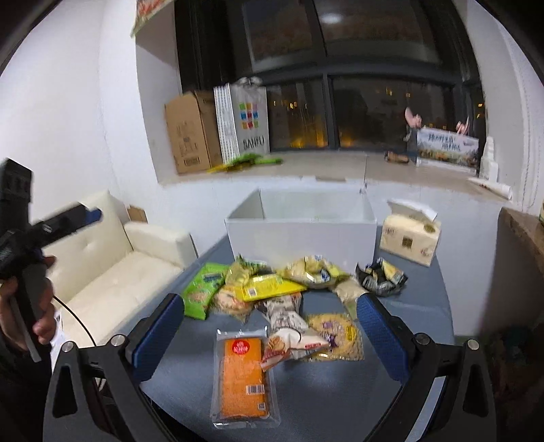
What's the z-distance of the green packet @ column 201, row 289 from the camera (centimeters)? 38.9 centimeters.
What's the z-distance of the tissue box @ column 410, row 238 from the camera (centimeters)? 36.4 centimeters.
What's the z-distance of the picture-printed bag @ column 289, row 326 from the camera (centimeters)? 22.2 centimeters.
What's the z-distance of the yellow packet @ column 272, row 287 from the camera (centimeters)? 34.7 centimeters.
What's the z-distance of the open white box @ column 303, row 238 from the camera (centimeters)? 36.9 centimeters.
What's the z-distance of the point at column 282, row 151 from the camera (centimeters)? 112.3 centimeters.
